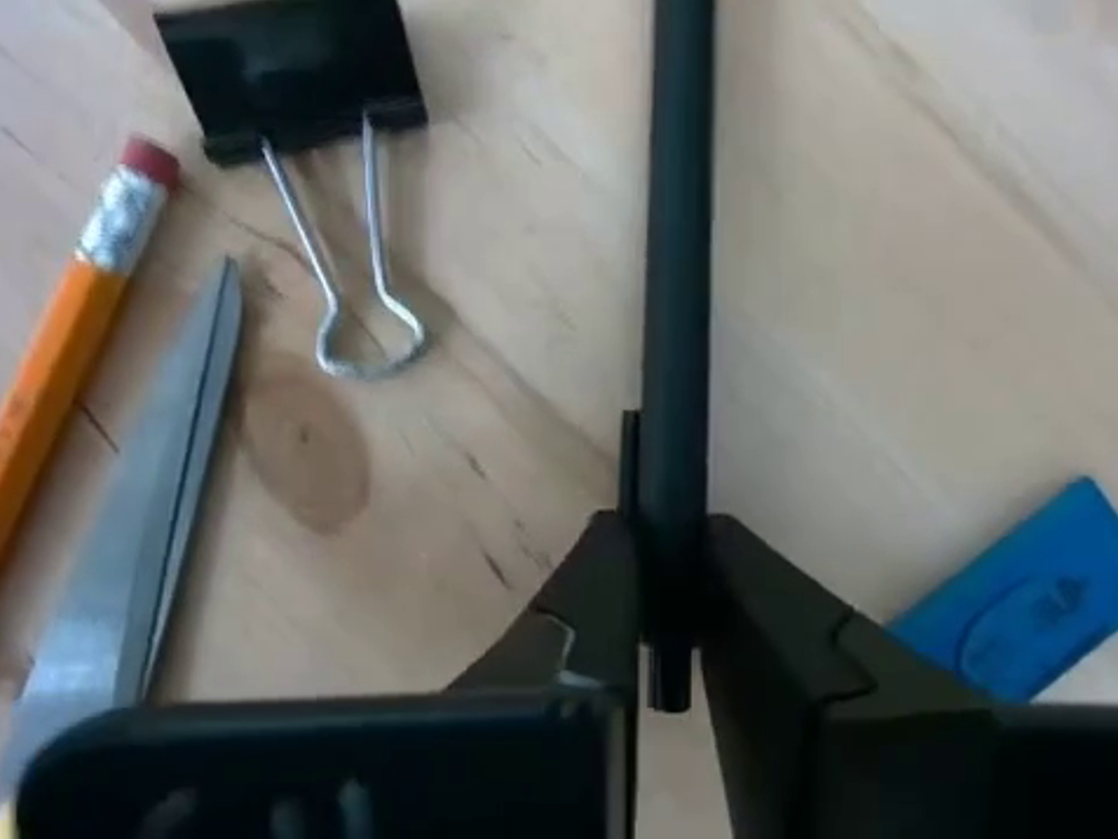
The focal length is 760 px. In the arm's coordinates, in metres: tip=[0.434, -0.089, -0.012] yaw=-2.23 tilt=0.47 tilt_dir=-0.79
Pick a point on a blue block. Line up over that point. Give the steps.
Blue block: pixel (1051, 591)
Where the gripper would land: (689, 555)
Error right in the picture ≈ 0.055 m
Error up in the picture ≈ -0.006 m
Picture right, in the arm's axes = (cos(yaw), sin(yaw)) = (cos(-2.23), sin(-2.23)) = (-0.612, -0.790)
Picture up, in the arm's axes = (-sin(yaw), cos(yaw)) = (0.790, -0.612)
Move = error right × picture right + error up × picture up = 0.055 × (-0.612, -0.790) + (-0.006) × (0.790, -0.612) = (-0.038, -0.040) m
New position = tip + move = (0.434, -0.089) + (-0.038, -0.040) = (0.396, -0.129) m
Distance to move = √((-0.038)² + (-0.040)²) = 0.055 m
Lined up before moving (within 0.02 m)? 0.055 ≥ 0.02, so no
